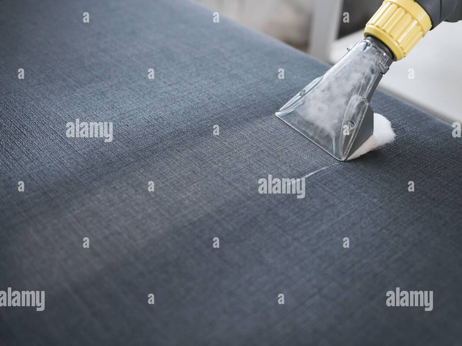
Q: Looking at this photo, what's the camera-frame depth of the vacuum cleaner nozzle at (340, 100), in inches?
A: 30.2 in
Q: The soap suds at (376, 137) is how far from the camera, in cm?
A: 78.8 cm
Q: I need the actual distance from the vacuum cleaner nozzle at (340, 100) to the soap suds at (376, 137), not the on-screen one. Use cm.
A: 5.9 cm
